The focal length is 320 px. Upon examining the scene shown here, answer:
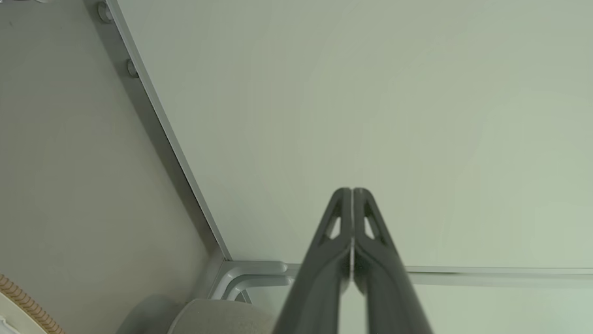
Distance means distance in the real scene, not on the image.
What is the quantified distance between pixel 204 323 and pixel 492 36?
73.0 cm

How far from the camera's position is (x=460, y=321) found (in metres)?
0.919

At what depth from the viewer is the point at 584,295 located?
74.1 cm

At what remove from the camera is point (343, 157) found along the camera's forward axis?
669 millimetres

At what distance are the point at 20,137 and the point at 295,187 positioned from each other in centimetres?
47.7

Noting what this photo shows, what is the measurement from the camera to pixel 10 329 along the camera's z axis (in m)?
0.379

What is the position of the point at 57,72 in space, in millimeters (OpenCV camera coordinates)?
(-390, -156, 571)

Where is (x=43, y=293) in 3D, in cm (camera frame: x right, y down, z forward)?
(-39.3, 19.7, 52.7)

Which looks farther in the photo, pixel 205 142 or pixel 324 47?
pixel 205 142

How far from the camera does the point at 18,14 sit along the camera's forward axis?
0.512 meters

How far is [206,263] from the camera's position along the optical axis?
985 mm

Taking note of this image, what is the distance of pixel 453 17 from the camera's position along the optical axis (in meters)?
0.464

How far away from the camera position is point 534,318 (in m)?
0.841

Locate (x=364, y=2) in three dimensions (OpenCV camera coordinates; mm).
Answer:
(107, -257, 491)

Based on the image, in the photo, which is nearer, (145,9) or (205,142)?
(145,9)

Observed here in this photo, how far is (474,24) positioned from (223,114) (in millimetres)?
483

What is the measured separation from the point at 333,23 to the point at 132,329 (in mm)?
727

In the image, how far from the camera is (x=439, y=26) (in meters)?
0.477

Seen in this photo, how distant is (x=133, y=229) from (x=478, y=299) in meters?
0.914

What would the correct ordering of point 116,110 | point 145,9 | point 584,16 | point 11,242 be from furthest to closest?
point 116,110 > point 145,9 > point 11,242 > point 584,16

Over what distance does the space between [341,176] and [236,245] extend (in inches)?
15.82

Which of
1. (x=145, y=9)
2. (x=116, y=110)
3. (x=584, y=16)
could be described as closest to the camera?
(x=584, y=16)
